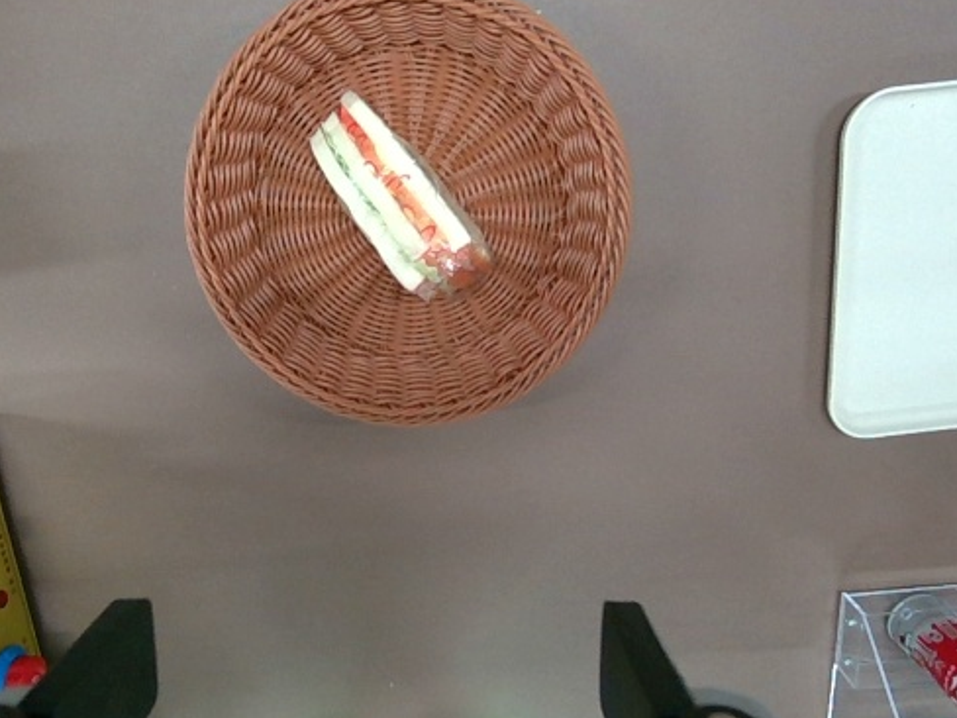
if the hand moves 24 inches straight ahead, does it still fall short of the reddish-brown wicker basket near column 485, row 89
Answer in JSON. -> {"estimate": false}
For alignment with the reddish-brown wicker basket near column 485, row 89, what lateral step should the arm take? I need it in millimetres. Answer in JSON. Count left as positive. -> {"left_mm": -45}
